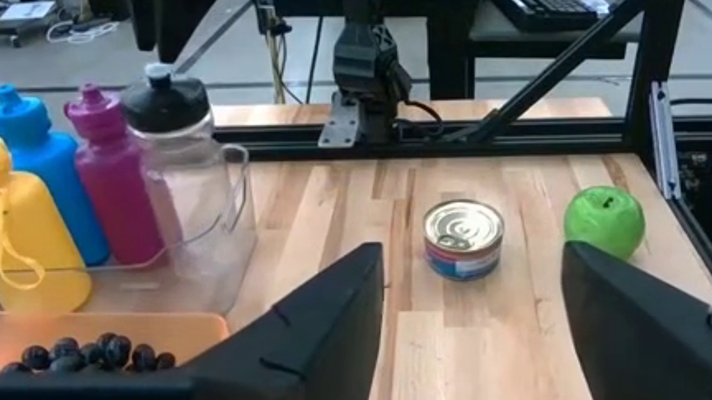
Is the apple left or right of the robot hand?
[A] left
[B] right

[B]

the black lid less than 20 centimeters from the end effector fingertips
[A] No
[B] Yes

[A]

